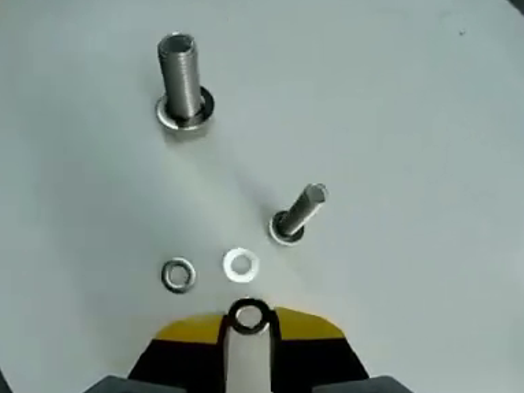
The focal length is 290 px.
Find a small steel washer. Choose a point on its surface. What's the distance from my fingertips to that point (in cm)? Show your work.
Where the fingertips would meet: at (260, 302), depth ≈ 12.8 cm
Small steel washer: at (178, 286), depth ≈ 14.9 cm
Ahead = object depth - fingertip depth = 14.9 - 12.8 = 2.1 cm
Right of the fingertips ≈ -4.3 cm
Down from the fingertips ≈ 0.1 cm
Straight-line distance = √(ahead² + right² + down²) = √(2.1² + (-4.3)² + 0.1²) = 4.8 cm
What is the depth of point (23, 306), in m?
0.136
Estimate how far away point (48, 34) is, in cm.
22.8
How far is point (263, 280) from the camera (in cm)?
15.3
